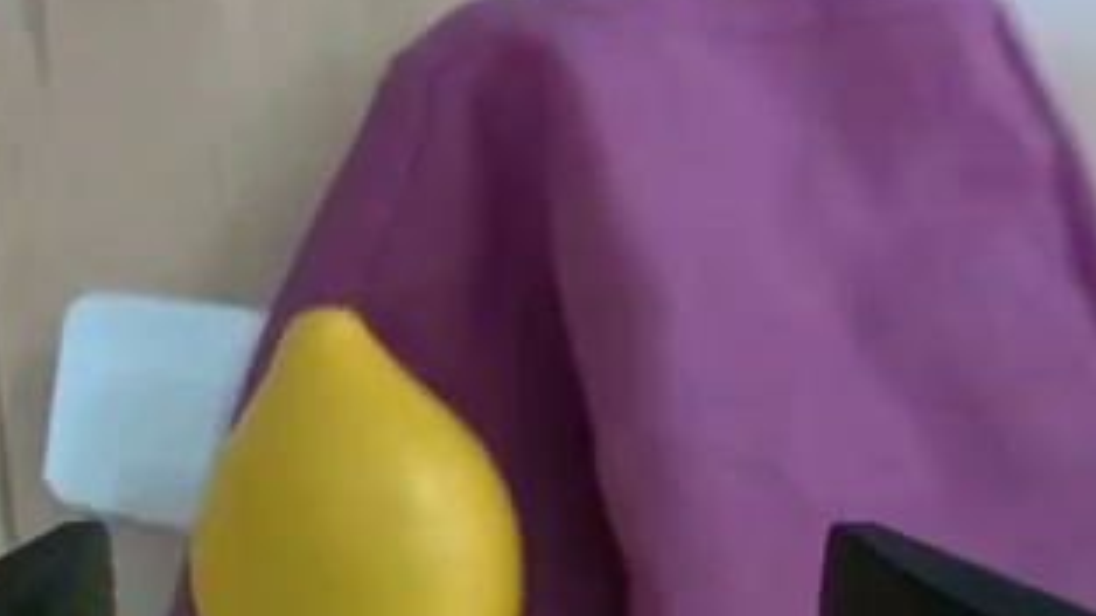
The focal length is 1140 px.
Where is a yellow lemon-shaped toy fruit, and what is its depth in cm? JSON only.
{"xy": [355, 554], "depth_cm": 13.8}
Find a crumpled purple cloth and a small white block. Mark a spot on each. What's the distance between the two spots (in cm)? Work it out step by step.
Crumpled purple cloth: pixel (926, 351), depth ≈ 18.3 cm
Small white block: pixel (141, 400), depth ≈ 17.3 cm
Offset in the image plane ≈ 12.4 cm
Depth offset = 18.3 - 17.3 = 1.0 cm
Distance = sqrt(offset in the image plane^2 + depth offset^2) = sqrt(12.4^2 + 1.0^2) = 12.4 cm
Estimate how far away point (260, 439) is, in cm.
14.6
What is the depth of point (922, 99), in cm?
19.4
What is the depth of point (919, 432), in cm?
17.8
